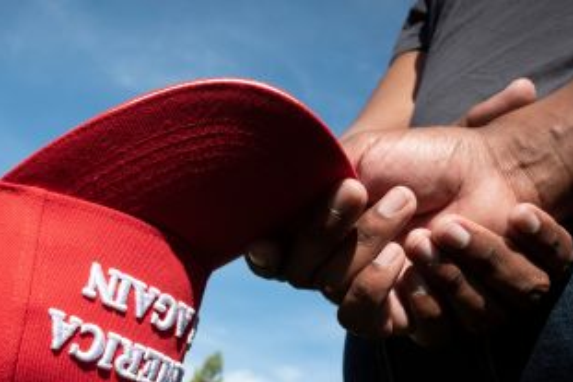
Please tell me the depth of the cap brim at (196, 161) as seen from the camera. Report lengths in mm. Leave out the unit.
446
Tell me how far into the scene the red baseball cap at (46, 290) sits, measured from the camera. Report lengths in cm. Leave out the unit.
41.4
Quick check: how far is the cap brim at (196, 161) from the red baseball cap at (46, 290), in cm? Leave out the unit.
9.0
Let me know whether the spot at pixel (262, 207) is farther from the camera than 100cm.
No
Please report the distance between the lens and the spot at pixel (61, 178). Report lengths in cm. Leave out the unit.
43.1
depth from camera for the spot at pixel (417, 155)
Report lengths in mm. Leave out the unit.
498
